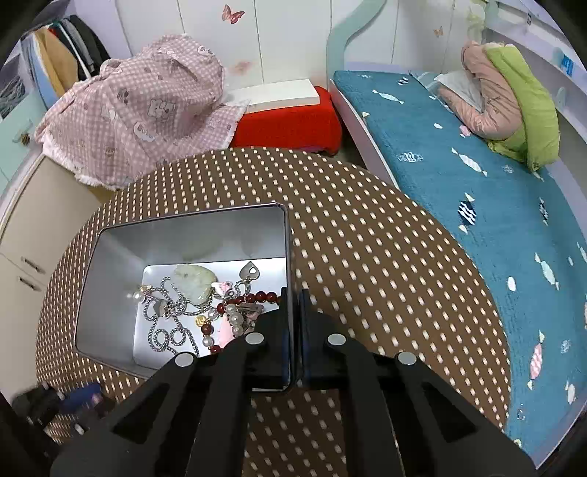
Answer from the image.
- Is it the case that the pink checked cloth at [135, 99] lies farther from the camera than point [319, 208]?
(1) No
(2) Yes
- 2
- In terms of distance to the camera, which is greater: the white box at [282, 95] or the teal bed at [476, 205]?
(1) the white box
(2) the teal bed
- 1
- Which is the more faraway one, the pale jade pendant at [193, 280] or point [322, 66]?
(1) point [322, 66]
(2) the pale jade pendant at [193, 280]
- 1
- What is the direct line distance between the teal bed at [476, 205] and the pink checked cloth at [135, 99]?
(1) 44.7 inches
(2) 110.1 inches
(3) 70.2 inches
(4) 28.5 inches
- 1
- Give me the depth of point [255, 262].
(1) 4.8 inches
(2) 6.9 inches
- 2
